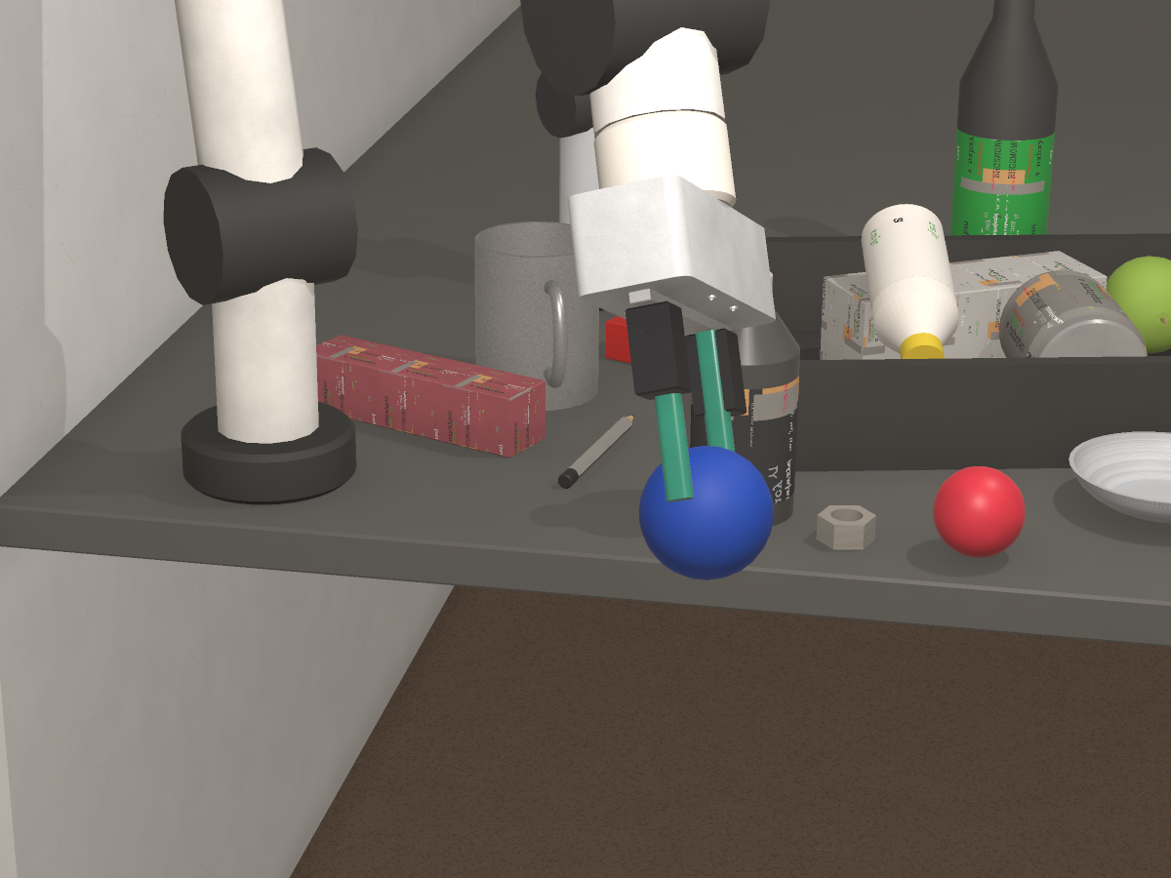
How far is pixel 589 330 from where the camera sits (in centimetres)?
178.1

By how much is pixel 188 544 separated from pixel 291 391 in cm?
11.9

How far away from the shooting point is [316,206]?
1576mm

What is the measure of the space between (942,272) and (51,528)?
64.2cm

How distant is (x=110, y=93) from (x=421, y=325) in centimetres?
32.3

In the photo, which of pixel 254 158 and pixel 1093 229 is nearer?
pixel 254 158

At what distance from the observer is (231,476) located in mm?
1607

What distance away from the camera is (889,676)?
2.783m

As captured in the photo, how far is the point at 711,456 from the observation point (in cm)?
121.7

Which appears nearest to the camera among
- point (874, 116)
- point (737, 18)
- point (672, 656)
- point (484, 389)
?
point (737, 18)

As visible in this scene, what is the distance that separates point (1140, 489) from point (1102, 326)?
131 mm

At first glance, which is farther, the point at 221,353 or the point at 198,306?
the point at 198,306

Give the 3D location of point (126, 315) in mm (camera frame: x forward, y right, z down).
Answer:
(1829, -338, -91)

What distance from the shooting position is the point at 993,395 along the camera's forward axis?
166.5cm

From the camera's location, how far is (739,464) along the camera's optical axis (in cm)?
121.7

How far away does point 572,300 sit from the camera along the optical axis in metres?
1.759

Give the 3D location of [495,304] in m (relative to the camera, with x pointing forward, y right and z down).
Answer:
(1.763, -0.064, -0.095)
